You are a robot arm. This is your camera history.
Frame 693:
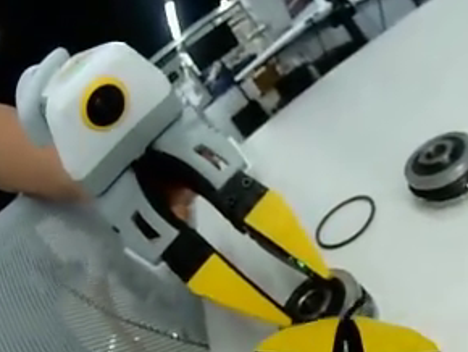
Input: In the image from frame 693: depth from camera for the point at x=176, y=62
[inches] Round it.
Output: 192 inches
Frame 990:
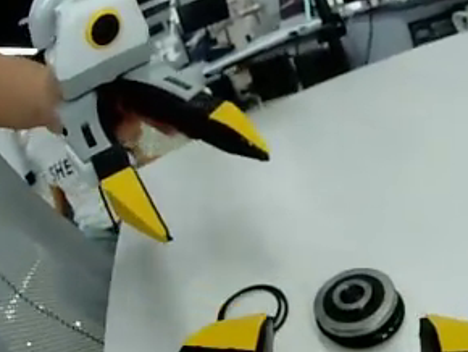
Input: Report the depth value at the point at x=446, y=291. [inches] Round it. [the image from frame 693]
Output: 4 inches
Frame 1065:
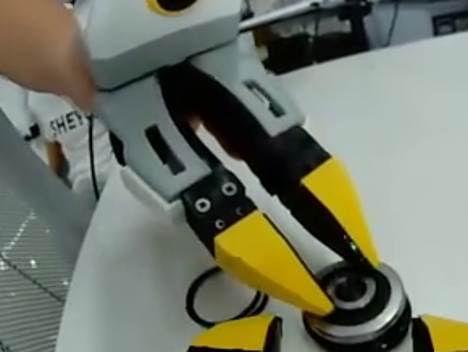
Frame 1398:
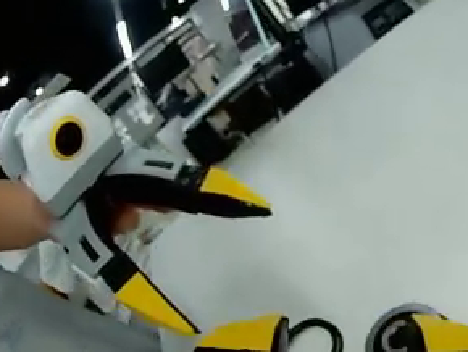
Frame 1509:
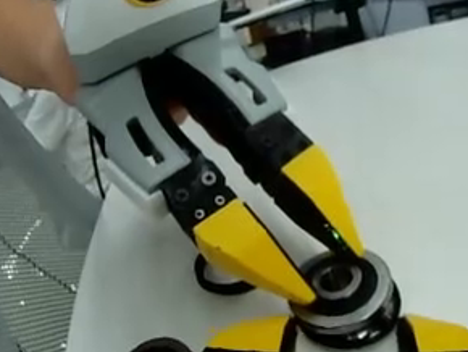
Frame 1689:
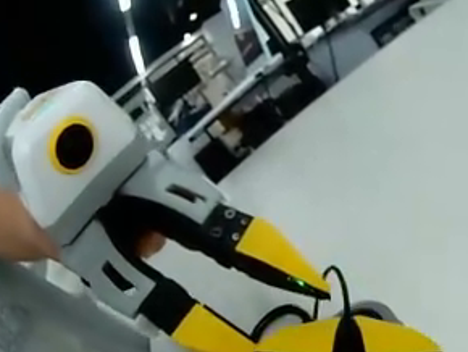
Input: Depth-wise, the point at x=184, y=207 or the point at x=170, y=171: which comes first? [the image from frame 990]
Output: the point at x=184, y=207
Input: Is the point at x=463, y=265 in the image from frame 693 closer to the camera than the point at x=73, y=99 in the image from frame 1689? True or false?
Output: true
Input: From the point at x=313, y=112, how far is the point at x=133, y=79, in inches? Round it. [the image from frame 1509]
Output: 9 inches
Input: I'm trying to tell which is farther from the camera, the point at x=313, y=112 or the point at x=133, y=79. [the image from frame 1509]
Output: the point at x=313, y=112
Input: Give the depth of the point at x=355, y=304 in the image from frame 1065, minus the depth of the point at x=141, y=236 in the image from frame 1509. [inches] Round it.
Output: -5 inches
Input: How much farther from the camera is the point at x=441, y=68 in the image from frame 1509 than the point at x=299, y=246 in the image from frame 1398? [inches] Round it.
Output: 2 inches
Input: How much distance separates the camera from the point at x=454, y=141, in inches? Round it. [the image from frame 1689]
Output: 9 inches
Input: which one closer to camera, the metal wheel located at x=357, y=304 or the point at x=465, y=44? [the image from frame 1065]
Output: the metal wheel located at x=357, y=304
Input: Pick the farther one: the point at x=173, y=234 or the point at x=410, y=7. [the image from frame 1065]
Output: the point at x=410, y=7
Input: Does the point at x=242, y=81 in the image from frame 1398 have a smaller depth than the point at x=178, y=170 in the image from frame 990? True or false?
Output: false
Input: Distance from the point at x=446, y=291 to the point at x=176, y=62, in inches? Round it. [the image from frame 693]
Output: 203 inches
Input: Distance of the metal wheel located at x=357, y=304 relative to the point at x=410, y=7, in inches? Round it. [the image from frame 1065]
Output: 81 inches
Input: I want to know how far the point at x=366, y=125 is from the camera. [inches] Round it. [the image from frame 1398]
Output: 15 inches
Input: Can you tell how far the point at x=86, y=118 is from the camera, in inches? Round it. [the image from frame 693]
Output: 7 inches
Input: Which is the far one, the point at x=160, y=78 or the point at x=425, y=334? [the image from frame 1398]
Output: the point at x=160, y=78
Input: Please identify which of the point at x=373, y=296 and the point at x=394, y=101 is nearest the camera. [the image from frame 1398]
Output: the point at x=373, y=296
